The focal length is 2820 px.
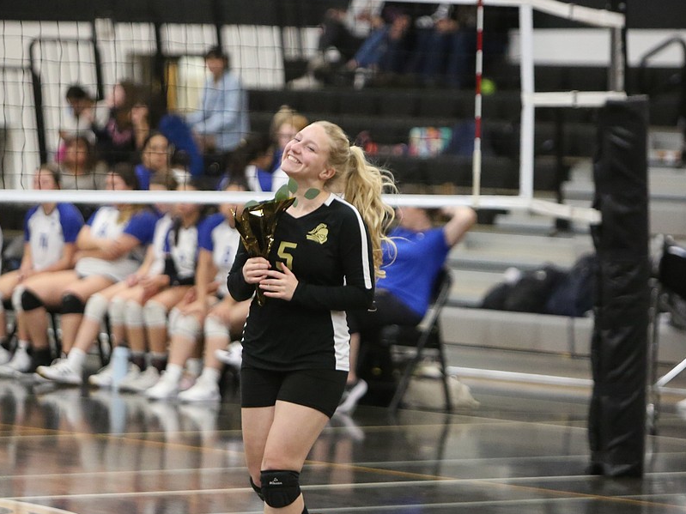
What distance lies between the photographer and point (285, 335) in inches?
352

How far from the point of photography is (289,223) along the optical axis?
912 cm

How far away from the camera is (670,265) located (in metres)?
17.5

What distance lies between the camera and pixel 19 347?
20210mm

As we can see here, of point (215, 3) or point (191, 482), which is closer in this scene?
point (191, 482)

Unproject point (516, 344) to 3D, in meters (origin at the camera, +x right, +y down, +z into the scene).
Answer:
(1.43, 0.72, 23.26)

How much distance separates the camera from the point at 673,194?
968 inches

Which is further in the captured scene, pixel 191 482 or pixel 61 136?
pixel 61 136

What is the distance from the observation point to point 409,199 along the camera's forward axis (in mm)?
14608

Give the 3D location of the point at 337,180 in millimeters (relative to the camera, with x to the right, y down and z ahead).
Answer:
(-17, -255, 9409)

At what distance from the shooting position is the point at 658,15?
29.5 metres

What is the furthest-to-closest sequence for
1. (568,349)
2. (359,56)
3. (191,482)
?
1. (359,56)
2. (568,349)
3. (191,482)

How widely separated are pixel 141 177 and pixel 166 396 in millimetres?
2746

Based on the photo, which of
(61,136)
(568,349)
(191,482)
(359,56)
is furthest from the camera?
(359,56)

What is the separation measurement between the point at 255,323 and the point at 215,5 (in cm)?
2044

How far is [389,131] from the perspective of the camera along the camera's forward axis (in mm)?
26797

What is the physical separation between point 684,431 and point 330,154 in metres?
8.31

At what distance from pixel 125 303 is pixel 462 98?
8.77m

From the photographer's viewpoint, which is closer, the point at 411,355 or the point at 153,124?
the point at 411,355

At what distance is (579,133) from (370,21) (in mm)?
3040

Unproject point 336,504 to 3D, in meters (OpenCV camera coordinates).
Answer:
(-0.03, 1.07, 12.17)

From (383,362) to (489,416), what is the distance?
1139 millimetres

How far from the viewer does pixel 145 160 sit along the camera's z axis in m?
19.8
